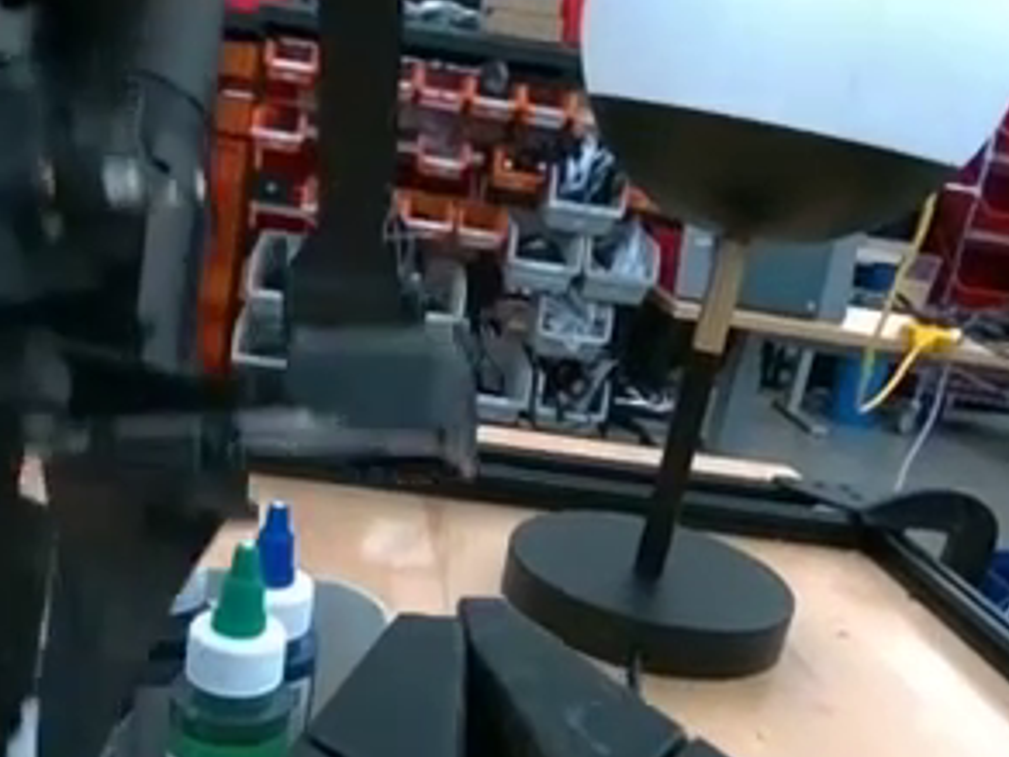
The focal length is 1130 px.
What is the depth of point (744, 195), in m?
0.499
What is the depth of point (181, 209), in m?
0.238
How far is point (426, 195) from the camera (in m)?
2.285
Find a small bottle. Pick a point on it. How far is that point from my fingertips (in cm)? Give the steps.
Where the fingertips would meet: pixel (461, 639), depth ≈ 10.9 cm
Small bottle: pixel (229, 703), depth ≈ 30.8 cm
Forward = object depth - fingertip depth = 30.8 - 10.9 = 19.9 cm
Right of the fingertips ≈ -4.4 cm
Down from the fingertips ≈ 5.1 cm
Straight-line distance = sqrt(forward^2 + right^2 + down^2) = sqrt(19.9^2 + (-4.4)^2 + 5.1^2) = 21.0 cm
